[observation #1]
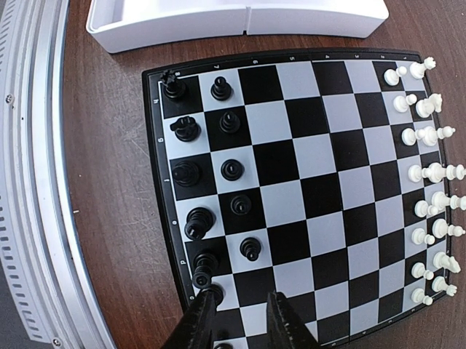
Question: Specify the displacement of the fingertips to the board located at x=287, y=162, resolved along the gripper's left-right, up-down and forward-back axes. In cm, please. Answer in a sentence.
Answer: In the tool frame, the board located at x=287, y=162 is offset from the fingertips by 3.7 centimeters to the right, 2.0 centimeters up and 10.9 centimeters forward.

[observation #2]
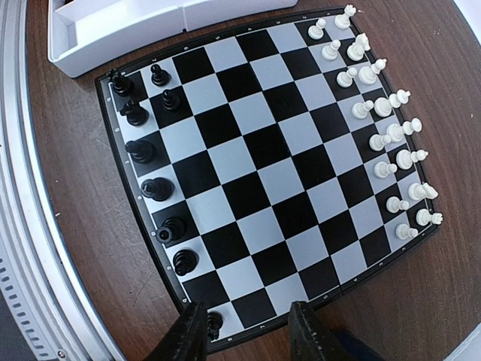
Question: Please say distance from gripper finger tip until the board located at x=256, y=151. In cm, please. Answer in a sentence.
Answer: From the end effector fingertips to the board located at x=256, y=151 it is 14.2 centimeters.

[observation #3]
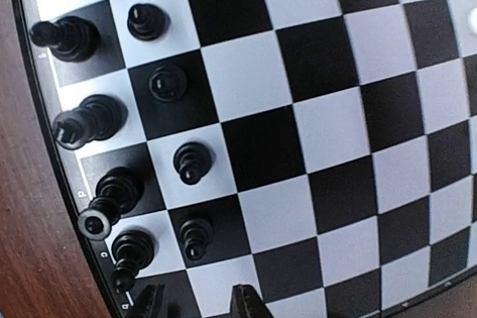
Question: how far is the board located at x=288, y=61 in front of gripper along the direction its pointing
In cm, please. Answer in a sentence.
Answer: For the fingertips to be even with the board located at x=288, y=61, the arm must advance 7.3 centimeters.

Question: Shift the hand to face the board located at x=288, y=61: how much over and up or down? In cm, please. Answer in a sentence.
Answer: Before approaching the board located at x=288, y=61, the arm must first move 3.8 centimeters to the right and 5.4 centimeters up.

